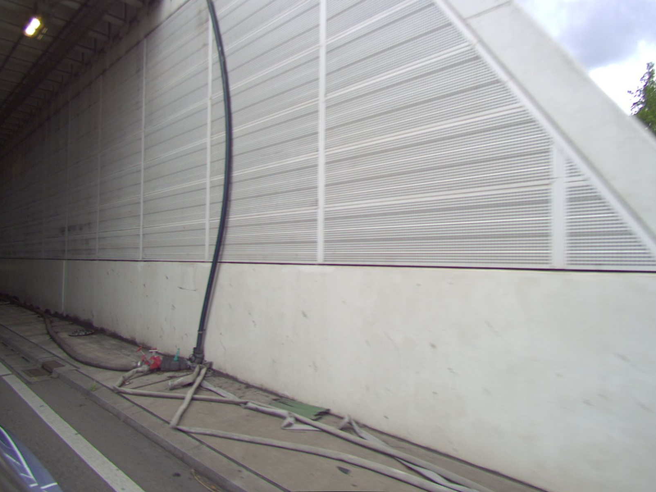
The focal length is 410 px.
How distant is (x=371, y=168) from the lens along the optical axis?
3.30m

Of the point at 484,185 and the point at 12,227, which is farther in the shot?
the point at 12,227

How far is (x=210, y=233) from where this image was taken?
503 cm

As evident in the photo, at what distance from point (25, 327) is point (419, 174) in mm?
8366

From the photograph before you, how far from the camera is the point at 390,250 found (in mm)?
3174

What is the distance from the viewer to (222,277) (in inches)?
191

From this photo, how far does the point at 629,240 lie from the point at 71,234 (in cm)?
982

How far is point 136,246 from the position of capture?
6540mm

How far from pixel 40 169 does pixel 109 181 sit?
5083 mm

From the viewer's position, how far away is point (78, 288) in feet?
27.6

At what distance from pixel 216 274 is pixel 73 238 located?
5.66m

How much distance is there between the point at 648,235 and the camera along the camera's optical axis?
2.08m

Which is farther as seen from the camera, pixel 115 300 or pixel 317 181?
pixel 115 300

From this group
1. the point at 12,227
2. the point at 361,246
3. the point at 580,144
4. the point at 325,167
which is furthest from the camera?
the point at 12,227

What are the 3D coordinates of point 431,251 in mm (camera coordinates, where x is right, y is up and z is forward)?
(751, -38, 2953)

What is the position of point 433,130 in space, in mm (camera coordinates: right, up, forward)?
(769, 815, 2951)

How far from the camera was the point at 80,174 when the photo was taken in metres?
8.63

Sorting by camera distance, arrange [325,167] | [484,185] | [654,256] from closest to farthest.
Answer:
1. [654,256]
2. [484,185]
3. [325,167]

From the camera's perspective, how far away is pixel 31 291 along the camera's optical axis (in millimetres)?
11193

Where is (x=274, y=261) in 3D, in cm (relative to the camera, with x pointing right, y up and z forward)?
(-54, -15, 416)

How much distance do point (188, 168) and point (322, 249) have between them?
262cm

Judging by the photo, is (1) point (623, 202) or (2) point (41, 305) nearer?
(1) point (623, 202)

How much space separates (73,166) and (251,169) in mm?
6456
